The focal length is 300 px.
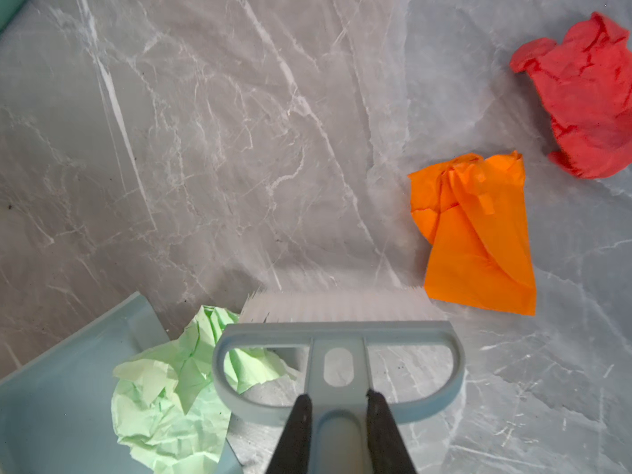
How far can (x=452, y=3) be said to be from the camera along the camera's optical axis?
24.0 centimetres

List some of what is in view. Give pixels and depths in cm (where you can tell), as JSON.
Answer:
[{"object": "red scrap", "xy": [589, 99], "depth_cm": 20.3}, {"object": "orange scrap", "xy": [477, 238], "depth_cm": 20.0}, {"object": "pale blue brush", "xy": [339, 345]}]

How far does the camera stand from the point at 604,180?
0.213m

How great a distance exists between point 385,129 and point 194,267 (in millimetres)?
168

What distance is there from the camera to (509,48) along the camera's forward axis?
23.3cm

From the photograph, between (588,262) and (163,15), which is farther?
(163,15)

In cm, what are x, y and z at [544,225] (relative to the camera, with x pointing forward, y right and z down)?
(21.0, 17.0, -0.8)

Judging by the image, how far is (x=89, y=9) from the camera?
251 mm

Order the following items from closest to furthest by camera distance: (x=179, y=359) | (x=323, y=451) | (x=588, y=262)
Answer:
(x=323, y=451), (x=179, y=359), (x=588, y=262)

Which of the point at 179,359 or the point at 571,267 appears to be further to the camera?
the point at 571,267

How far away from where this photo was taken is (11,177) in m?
0.232

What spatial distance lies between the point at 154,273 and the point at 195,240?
34 millimetres

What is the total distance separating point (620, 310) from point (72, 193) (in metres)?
0.398

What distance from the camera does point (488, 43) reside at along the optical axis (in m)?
0.234

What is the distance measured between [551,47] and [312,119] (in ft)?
0.568

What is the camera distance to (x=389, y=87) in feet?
0.758

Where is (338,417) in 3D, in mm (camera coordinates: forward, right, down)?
(80, 6, 45)

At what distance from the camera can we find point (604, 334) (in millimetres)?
196
